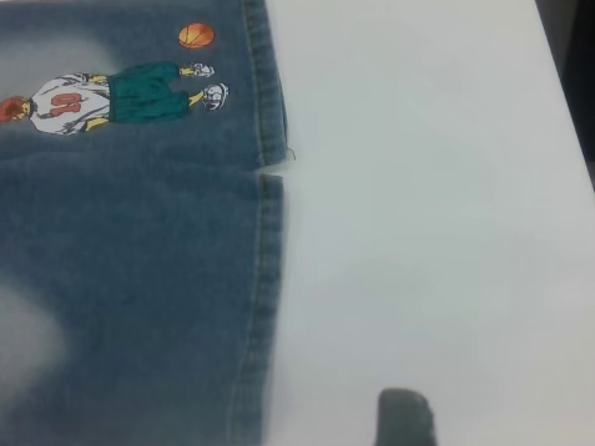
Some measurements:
Seen from the camera, point 319,217 lies at a depth of 482 mm.
In this image, the depth of point 139,120 is roughly 541 mm.
From where the picture was taken, point 333,198 is about 489 mm away.
The 3D distance between point 147,404 and point 303,90 comes to 248 mm.
The camera's distance to point 147,404 comes out to 419 mm.
